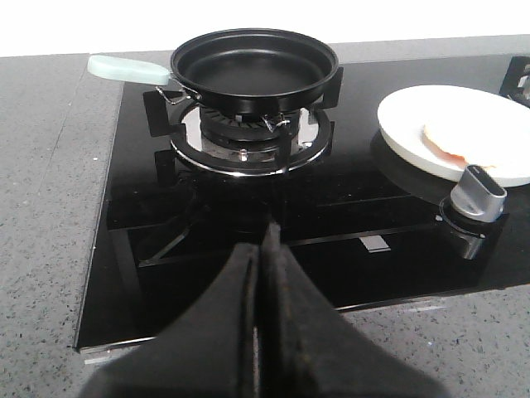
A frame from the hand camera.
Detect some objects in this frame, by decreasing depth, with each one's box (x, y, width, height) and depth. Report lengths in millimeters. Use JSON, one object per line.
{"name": "white plate", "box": [378, 85, 152, 102], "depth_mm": 473}
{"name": "black frying pan", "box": [88, 29, 250, 86], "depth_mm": 451}
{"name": "bread slice", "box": [423, 117, 107, 51], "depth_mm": 400}
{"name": "black gas stove", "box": [76, 55, 454, 297], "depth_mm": 384}

